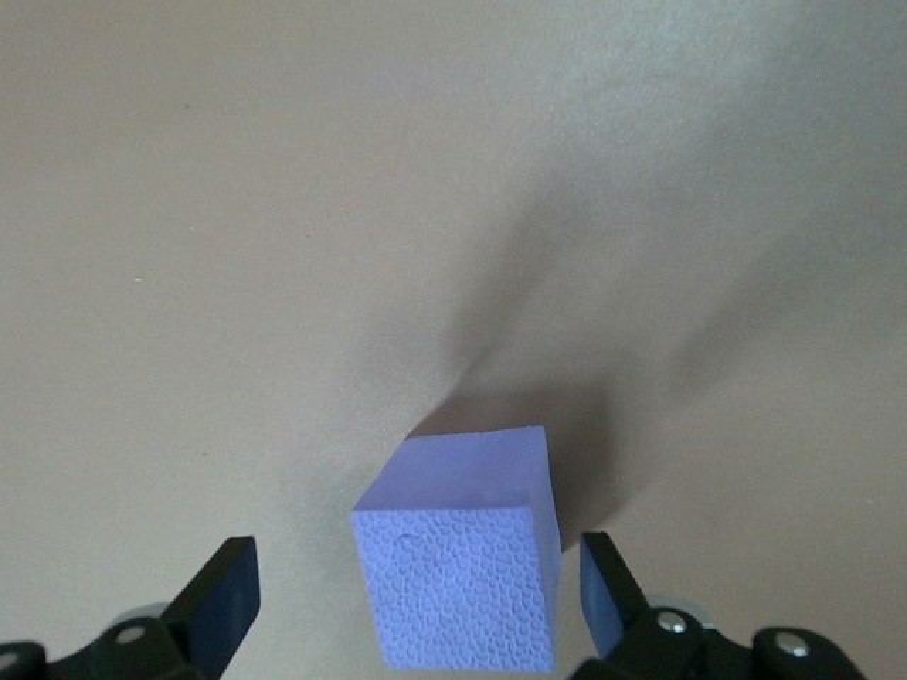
Input: Tell me if the purple block at pixel (x=455, y=524) is further right than the fingers.
Output: Yes.
Input: How much reach is still needed along the approach axis to get level with the purple block at pixel (x=455, y=524)? Give it in mm.
Output: About 7 millimeters.
